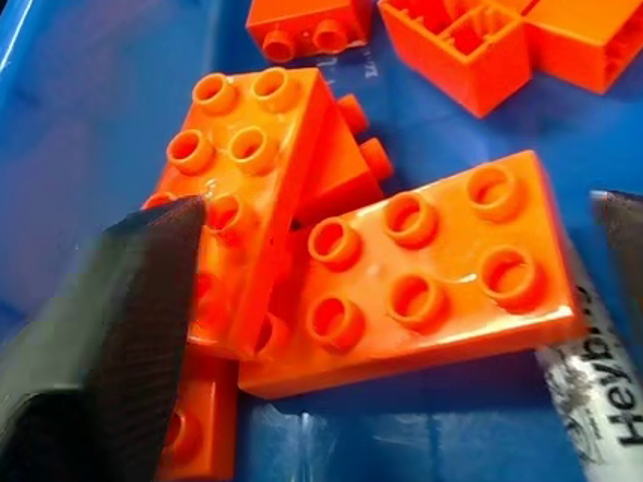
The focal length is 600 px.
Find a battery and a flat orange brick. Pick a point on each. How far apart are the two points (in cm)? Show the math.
Battery: pixel (612, 418), depth ≈ 9.0 cm
Flat orange brick: pixel (416, 266), depth ≈ 10.4 cm
Gap in the image plane ≈ 3.5 cm
Depth gap = 10.4 - 9.0 = 1.4 cm
Distance = √(gap in the image plane² + depth gap²) = √(3.5² + 1.4²) = 3.8 cm
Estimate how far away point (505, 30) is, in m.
0.123
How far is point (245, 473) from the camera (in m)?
0.114
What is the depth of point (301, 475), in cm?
11.0
